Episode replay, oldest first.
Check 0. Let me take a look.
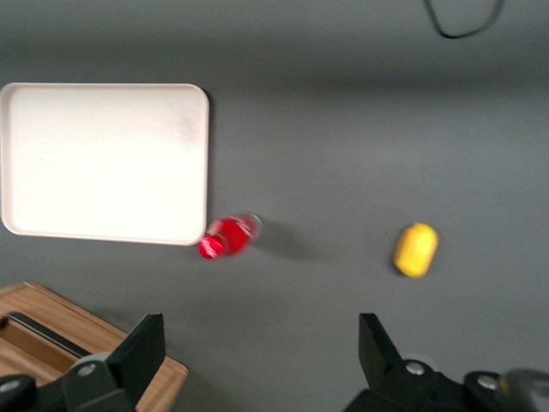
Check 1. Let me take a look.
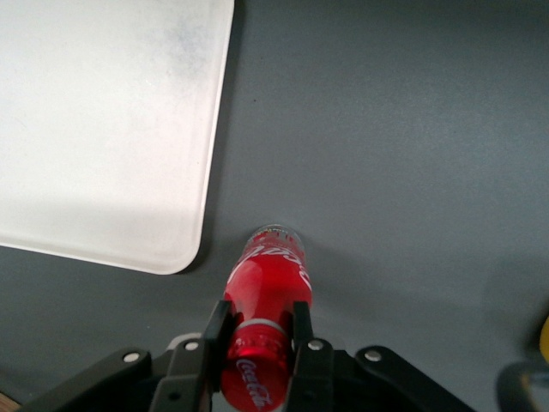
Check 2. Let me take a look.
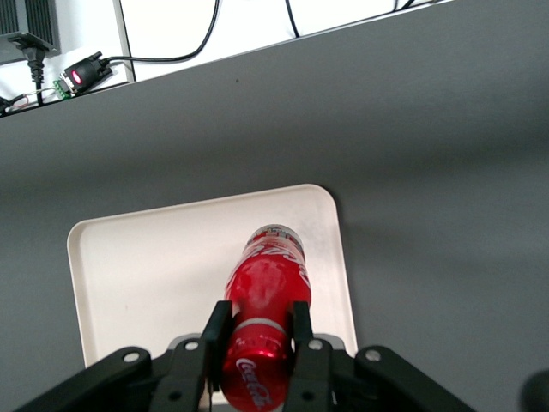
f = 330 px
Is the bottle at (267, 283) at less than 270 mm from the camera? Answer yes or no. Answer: Yes.
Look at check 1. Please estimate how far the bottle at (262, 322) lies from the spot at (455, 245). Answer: 228 mm.
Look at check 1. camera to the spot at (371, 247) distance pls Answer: 292 mm.
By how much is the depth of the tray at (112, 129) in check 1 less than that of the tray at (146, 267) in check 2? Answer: 162 mm.
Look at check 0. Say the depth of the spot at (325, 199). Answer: 533 mm.
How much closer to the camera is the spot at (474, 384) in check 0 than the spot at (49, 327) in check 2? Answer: 382 mm.
